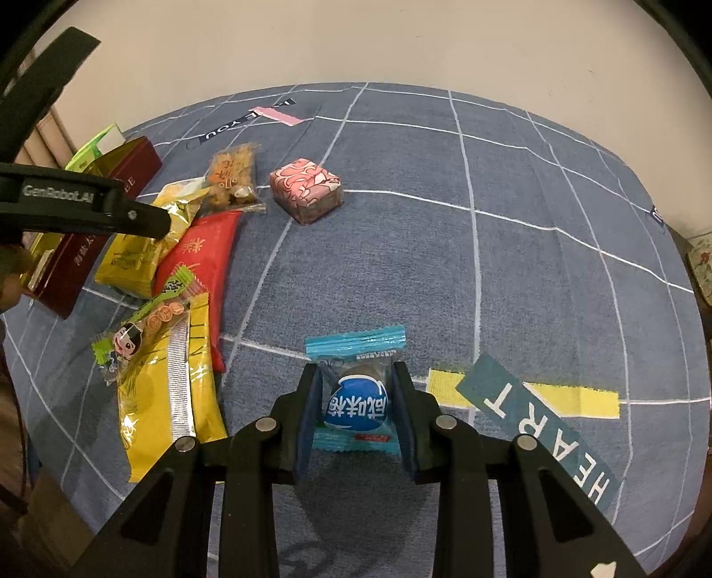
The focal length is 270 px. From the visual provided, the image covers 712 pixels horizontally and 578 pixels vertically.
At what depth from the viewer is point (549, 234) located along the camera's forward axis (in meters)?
0.17

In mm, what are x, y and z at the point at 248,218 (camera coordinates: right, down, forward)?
(-78, -62, 184)

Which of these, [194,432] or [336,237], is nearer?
[194,432]

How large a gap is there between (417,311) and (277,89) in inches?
17.33

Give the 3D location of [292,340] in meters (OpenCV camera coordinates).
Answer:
(-0.032, 0.020, 0.138)

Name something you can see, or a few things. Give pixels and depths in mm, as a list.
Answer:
- blue cloth (445, 267): 155 mm

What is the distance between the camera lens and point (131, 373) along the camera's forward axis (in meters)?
0.11

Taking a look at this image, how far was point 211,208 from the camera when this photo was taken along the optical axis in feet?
0.59

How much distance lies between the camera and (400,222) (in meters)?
0.17

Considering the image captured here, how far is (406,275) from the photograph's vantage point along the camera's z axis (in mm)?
153

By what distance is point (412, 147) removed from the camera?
0.719 feet

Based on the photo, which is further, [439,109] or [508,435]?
[439,109]

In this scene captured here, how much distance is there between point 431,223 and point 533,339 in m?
0.10

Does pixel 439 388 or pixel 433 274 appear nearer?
pixel 439 388

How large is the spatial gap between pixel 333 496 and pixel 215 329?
0.10m

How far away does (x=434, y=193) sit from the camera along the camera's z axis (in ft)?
0.61

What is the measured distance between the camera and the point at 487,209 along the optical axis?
17.8 cm

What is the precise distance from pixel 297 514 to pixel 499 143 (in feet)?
1.14
